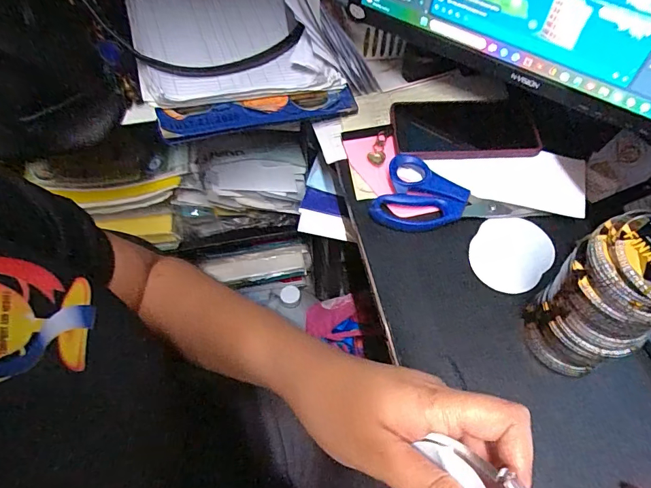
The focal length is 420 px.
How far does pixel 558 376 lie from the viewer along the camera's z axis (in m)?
0.343

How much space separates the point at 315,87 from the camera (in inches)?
19.81

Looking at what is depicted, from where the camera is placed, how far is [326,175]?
61.6cm

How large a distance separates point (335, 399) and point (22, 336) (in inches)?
5.90

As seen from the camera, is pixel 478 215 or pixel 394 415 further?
pixel 478 215

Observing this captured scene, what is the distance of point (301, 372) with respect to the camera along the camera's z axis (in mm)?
244

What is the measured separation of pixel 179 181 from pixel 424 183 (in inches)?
16.89

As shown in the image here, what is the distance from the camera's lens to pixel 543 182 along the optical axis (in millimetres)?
657

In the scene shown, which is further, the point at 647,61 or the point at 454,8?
the point at 454,8

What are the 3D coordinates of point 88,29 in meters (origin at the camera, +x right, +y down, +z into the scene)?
(-0.250, -0.230, 0.473)

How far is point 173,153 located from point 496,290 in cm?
54.1

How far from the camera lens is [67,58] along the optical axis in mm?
480

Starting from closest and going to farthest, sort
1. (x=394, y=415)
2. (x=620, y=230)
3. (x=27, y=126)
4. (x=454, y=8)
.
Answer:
(x=394, y=415), (x=620, y=230), (x=454, y=8), (x=27, y=126)

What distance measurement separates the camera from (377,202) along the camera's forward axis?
17.12 inches

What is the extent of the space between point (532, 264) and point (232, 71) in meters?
0.394

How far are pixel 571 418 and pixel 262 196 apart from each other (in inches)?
20.06

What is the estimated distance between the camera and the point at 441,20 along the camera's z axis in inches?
17.38

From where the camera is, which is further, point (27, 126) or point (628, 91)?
point (27, 126)

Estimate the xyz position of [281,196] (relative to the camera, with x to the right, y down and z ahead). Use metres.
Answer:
(-0.067, -0.077, 0.676)

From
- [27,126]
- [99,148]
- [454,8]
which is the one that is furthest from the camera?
[99,148]

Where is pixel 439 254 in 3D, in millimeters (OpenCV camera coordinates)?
(117, 11, 413)

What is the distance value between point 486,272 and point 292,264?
59.0 centimetres

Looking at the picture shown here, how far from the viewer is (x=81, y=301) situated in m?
0.233
